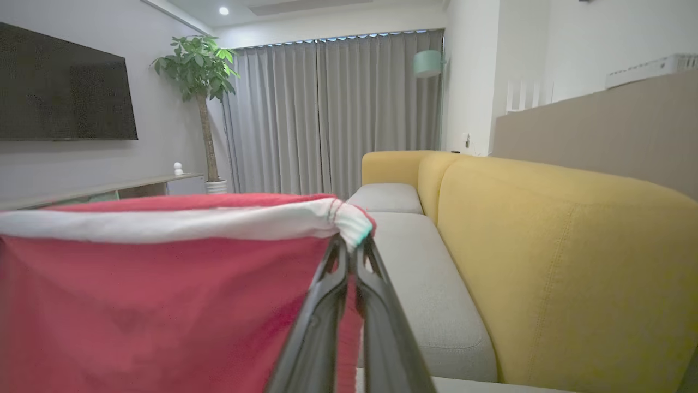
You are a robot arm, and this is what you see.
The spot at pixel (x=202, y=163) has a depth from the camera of 3.43 meters.
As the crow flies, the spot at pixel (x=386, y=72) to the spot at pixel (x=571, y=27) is 2.43 meters.
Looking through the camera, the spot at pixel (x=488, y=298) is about 0.67 meters away.
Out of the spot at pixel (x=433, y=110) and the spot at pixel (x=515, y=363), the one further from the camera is the spot at pixel (x=433, y=110).
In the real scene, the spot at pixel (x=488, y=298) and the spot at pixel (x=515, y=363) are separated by 0.16 meters, point to point.
